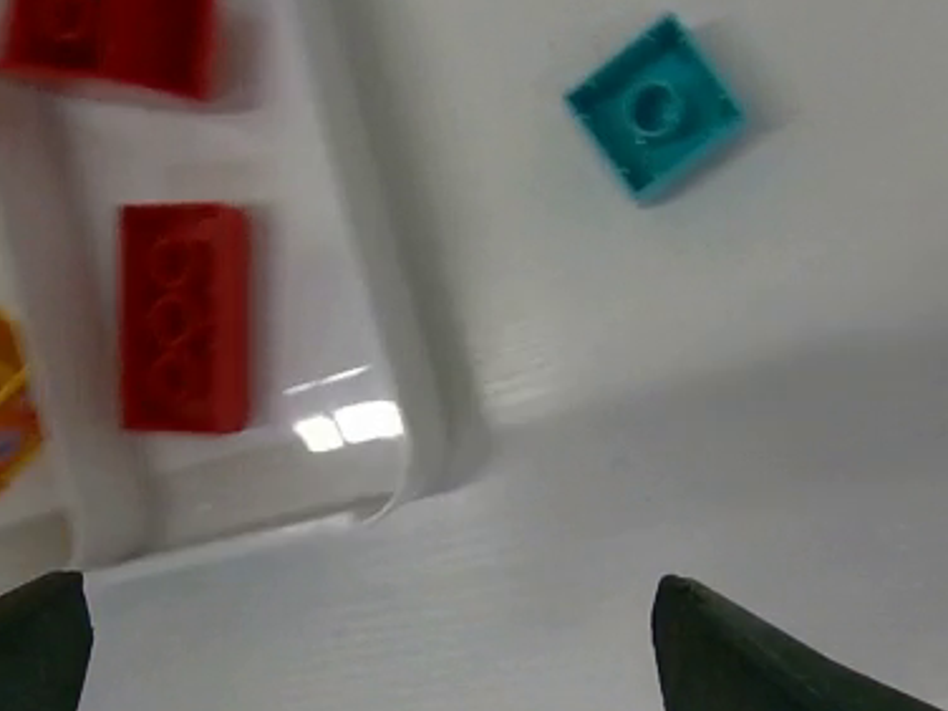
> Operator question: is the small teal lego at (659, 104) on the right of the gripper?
yes
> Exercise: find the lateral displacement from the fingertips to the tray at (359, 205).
left 0.3 in
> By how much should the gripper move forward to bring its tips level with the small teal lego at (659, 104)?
5.7 in
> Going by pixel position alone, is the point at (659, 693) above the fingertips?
no
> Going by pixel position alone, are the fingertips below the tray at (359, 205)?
yes
